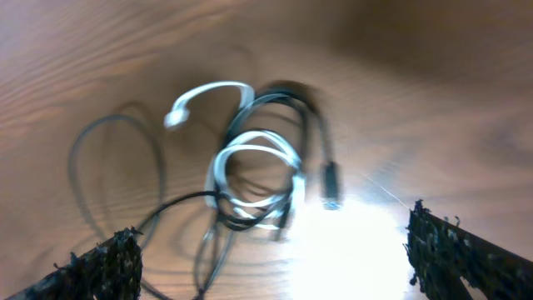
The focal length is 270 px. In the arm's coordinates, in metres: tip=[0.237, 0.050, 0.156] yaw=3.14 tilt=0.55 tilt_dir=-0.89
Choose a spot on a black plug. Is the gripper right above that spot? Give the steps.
Black plug: at (331, 192)
Going straight down, the gripper lands at: (330, 183)
Offset right in the picture: about 0.002 m
Offset up in the picture: about -0.009 m
Picture right, in the arm's axes = (cos(yaw), sin(yaw)) = (cos(3.14), sin(3.14)) = (-1.000, 0.002)
Picture up, in the arm's axes = (-sin(yaw), cos(yaw)) = (-0.002, -1.000)
Move = offset right * picture right + offset up * picture up = 0.002 * (-1.000, 0.002) + (-0.009) * (-0.002, -1.000) = (-0.002, 0.009) m
New position = tip + move = (0.237, 0.050) + (-0.002, 0.009) = (0.235, 0.059) m
Length of the move = sqrt((-0.002)^2 + 0.009^2) = 0.009 m
Lined up (within 0.02 m)? 0.009 < 0.02, so yes
